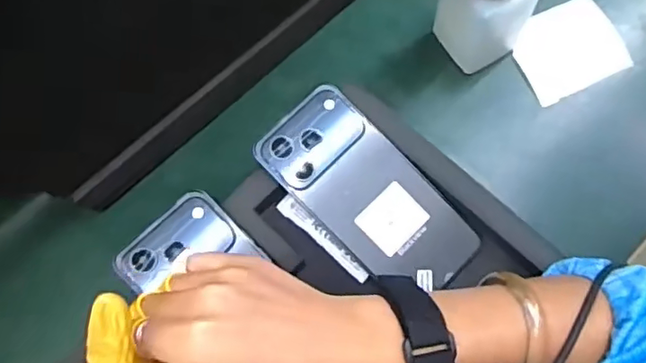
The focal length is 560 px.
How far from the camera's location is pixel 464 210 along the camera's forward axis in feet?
1.258

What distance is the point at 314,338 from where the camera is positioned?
269 mm

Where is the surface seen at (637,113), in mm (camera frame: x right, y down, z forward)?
(246, -53, 419)

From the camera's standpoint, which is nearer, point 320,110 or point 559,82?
point 320,110

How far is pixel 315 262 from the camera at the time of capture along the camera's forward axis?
391 millimetres

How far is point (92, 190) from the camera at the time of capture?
1.331ft

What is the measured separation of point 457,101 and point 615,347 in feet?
0.710

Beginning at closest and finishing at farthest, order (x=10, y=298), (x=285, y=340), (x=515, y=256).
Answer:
(x=285, y=340), (x=515, y=256), (x=10, y=298)

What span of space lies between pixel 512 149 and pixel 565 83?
6.9 cm

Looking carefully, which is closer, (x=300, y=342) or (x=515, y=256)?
(x=300, y=342)

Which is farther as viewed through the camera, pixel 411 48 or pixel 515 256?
pixel 411 48

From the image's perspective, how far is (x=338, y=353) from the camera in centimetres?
26.9

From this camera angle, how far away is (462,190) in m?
0.385

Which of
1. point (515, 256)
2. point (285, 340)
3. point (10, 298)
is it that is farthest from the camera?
point (10, 298)

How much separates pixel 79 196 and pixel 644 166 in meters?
0.412

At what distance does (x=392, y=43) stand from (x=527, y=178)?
150mm

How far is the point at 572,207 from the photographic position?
416 mm

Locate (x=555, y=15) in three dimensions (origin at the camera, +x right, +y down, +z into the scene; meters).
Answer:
(0.193, -0.137, 0.451)

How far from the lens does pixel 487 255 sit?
38.0 cm

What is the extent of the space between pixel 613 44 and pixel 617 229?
0.151 meters

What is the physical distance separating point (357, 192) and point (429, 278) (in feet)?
0.256

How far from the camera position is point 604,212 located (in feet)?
1.341

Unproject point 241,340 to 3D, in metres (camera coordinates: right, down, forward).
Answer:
(-0.037, 0.074, 0.259)
